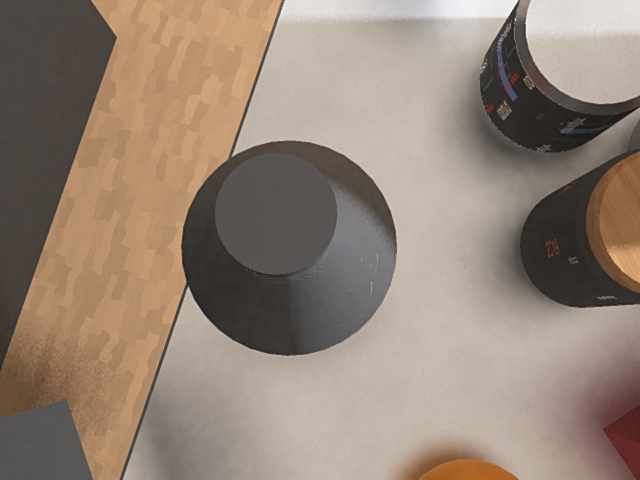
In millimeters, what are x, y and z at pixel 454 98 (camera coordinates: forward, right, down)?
(571, 71, -75)

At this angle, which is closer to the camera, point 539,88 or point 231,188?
point 231,188

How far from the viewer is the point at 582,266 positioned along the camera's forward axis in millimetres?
445

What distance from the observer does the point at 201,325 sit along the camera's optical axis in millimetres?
561

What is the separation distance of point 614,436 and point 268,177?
0.338 m

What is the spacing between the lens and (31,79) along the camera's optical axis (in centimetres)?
109.2

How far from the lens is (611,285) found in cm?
43.4

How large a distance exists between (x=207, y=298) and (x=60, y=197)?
101.7 cm

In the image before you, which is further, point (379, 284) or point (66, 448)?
point (66, 448)

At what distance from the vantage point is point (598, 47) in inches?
18.14

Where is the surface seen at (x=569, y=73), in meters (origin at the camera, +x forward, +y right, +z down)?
(0.460, 0.107, -0.071)

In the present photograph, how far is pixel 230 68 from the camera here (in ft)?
4.442

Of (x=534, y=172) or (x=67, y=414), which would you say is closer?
(x=67, y=414)

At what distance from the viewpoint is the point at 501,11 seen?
0.574 meters

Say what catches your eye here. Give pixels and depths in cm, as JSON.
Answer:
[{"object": "bottle", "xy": [286, 239], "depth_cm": 26.3}]

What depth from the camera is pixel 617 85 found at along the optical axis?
459mm

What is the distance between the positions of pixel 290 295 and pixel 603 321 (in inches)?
11.03

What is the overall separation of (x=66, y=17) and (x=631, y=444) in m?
0.822
